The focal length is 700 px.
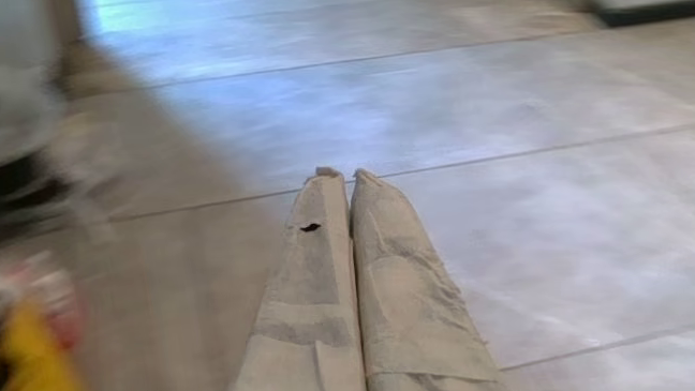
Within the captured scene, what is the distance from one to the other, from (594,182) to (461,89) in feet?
1.106

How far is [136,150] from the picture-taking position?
4.050 ft

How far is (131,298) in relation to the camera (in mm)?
985

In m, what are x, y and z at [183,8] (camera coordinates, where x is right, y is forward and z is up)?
(-0.388, 1.643, 0.440)

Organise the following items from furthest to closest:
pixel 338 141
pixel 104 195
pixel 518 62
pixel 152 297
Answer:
pixel 518 62 > pixel 338 141 > pixel 104 195 > pixel 152 297

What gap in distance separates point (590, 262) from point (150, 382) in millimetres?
680

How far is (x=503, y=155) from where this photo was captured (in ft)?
4.242

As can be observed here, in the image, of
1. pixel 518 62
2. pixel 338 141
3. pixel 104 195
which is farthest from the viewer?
pixel 518 62

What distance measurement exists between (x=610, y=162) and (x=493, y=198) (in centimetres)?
25.2

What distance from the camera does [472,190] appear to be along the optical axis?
1.215 metres

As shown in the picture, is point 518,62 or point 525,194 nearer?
point 525,194

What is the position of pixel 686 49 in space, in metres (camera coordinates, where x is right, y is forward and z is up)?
(0.735, 1.619, 0.315)

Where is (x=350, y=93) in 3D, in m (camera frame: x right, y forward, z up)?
(0.001, 1.411, 0.200)

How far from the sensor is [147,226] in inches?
43.15

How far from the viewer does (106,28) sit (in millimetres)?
1547

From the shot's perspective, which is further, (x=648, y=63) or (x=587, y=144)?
(x=648, y=63)

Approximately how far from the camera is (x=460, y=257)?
3.590ft

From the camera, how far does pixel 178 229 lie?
3.586 feet

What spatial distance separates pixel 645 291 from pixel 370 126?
0.547 metres

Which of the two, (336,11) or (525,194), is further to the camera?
(336,11)

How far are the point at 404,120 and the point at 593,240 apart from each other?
16.10 inches

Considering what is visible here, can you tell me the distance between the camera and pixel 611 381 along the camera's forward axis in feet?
3.106

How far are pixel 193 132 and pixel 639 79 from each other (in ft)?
3.019
